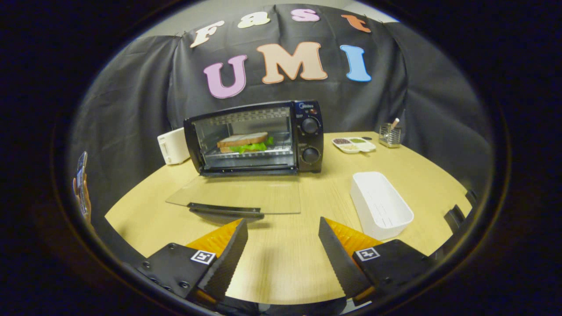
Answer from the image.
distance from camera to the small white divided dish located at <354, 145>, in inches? 20.5 inches
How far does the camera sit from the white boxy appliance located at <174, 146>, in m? 0.511 metres
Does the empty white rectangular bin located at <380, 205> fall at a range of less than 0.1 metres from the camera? no
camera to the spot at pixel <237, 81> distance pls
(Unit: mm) 672 millimetres
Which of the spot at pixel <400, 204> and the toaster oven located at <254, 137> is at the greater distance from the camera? the toaster oven located at <254, 137>
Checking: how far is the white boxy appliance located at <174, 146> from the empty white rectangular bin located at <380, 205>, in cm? 75.0 centimetres
